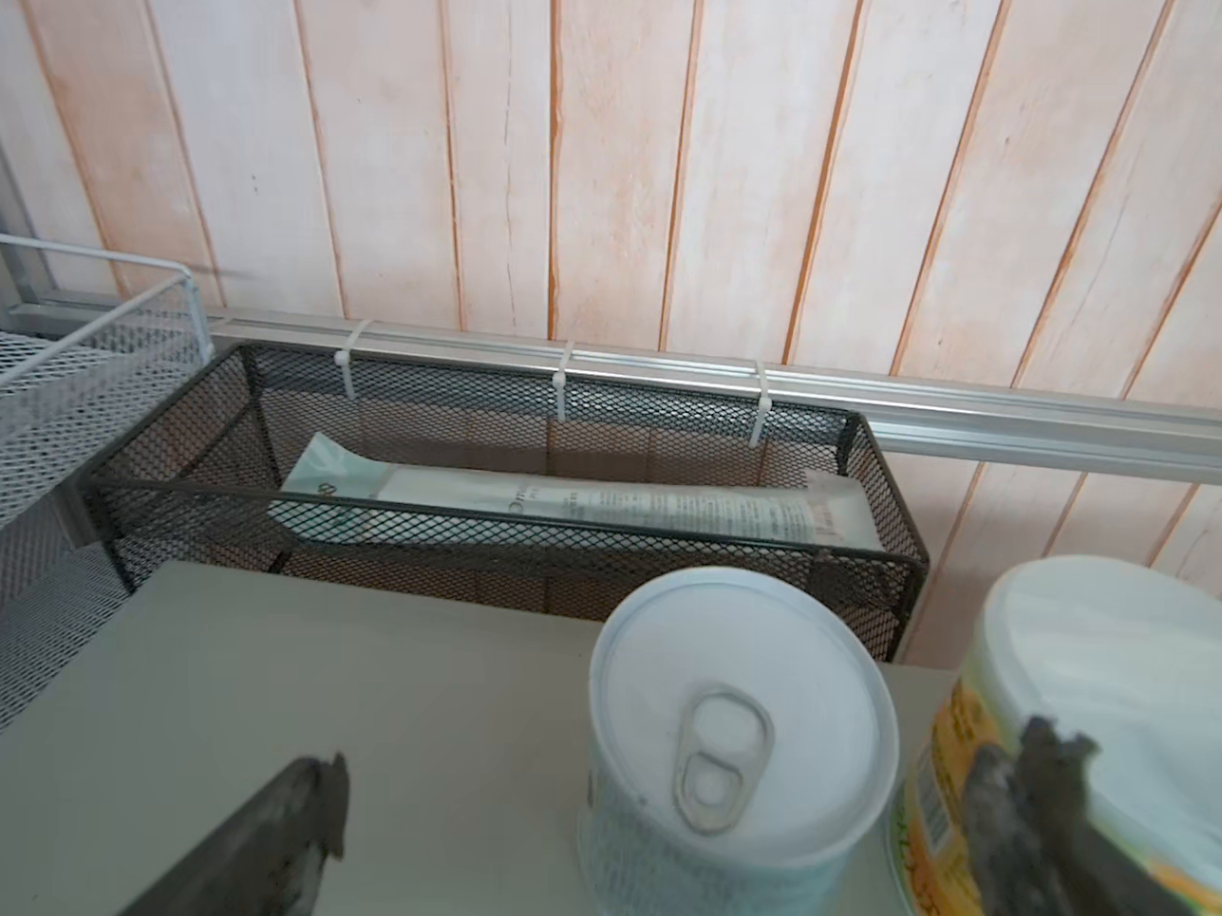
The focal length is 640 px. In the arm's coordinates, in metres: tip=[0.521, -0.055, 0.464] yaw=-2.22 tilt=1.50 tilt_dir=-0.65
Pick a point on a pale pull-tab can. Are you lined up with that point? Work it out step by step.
Pale pull-tab can: pixel (727, 749)
Spot straight below the gripper: below the picture
Offset right in the picture ≈ 0.023 m
Offset up in the picture ≈ 0.035 m
Picture right, in the arm's axes = (cos(yaw), sin(yaw)) = (cos(-2.22), sin(-2.22)) = (-0.605, -0.797)
Picture up, in the arm's axes = (-sin(yaw), cos(yaw)) = (0.797, -0.605)
Move = offset right × picture right + offset up × picture up = 0.023 × (-0.605, -0.797) + 0.035 × (0.797, -0.605) = (0.014, -0.040) m
New position = tip + move = (0.521, -0.055) + (0.014, -0.040) = (0.535, -0.095) m
Length of the move = √(0.014² + (-0.040)²) = 0.042 m
Lined up (within 0.02 m)? 0.042 ≥ 0.02, so no
